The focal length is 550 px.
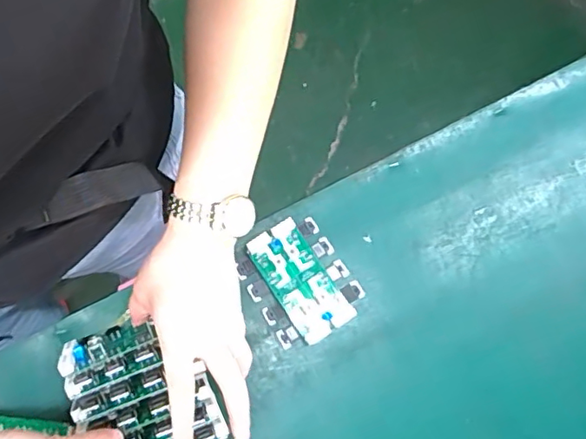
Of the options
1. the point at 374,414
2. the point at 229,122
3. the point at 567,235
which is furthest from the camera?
the point at 567,235

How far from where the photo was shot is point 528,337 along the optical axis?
0.540 meters

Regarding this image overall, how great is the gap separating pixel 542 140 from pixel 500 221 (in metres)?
0.112

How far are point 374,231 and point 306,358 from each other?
0.464ft

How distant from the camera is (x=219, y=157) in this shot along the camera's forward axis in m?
0.378

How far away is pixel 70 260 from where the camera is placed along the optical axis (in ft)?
1.305

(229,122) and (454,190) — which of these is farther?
(454,190)

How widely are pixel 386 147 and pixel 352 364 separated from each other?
0.941 meters

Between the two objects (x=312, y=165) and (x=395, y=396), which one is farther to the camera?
(x=312, y=165)

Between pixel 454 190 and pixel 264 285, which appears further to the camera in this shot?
pixel 454 190

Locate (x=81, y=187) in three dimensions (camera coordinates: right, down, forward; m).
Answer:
(-0.134, -0.020, 0.335)

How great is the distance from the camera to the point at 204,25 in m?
0.358

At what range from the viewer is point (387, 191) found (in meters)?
0.572

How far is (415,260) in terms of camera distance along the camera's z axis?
0.559 meters

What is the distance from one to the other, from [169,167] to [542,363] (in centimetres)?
38.3

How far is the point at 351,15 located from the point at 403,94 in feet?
1.038

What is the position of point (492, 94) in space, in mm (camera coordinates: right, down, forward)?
(499, -322, 1442)

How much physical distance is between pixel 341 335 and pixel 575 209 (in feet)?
0.899

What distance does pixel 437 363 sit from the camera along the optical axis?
52.9 cm

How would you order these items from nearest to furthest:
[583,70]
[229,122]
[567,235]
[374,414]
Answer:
[229,122], [374,414], [567,235], [583,70]

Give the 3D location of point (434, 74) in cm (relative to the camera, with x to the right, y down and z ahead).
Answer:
(36.7, -38.8, 148.5)

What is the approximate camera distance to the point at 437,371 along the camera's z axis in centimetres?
52.7

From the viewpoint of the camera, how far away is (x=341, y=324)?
516mm
